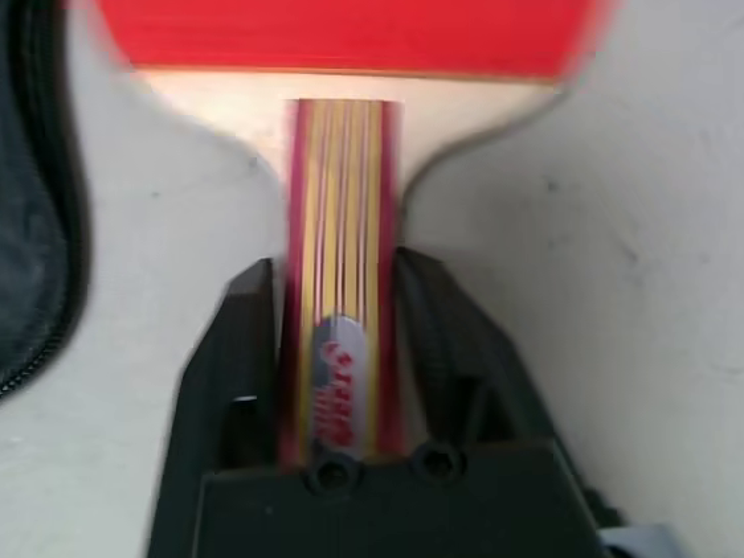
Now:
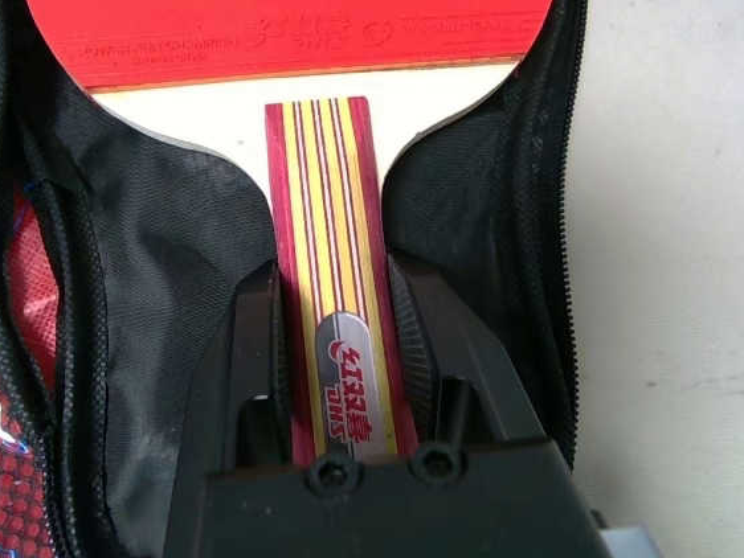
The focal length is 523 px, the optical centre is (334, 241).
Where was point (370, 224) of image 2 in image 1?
moved
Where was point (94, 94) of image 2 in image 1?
moved
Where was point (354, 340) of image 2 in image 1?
moved
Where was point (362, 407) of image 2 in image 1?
moved
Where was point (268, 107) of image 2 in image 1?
moved
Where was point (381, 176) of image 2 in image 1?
moved
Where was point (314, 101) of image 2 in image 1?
moved
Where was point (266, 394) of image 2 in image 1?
on the gripper
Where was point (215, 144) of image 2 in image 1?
moved
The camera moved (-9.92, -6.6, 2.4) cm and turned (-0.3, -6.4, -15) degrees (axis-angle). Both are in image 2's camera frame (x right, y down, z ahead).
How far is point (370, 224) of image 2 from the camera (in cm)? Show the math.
In image 1: it moved, so can't triangulate
Depth by eye: about 12.1 cm
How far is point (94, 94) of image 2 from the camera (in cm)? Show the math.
In image 1: it moved, so can't triangulate
Depth by eye: about 12.7 cm
